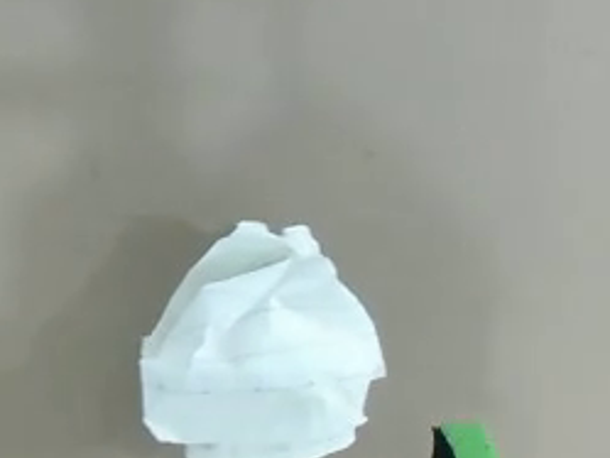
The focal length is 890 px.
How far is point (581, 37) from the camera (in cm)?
19.2
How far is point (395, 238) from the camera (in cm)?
19.5
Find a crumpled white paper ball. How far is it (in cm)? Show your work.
Location: (258, 349)
Opposite edges: (155, 435), (351, 293)
Size in the image = sqrt((351 - 155)^2 + (435 - 293)^2) = 242 px
Physical size ≈ 4.6 cm
Distance = focal length * physical size / size in the image = 890 * 4.6 / 242 = 16.9 cm
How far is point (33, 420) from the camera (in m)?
0.20
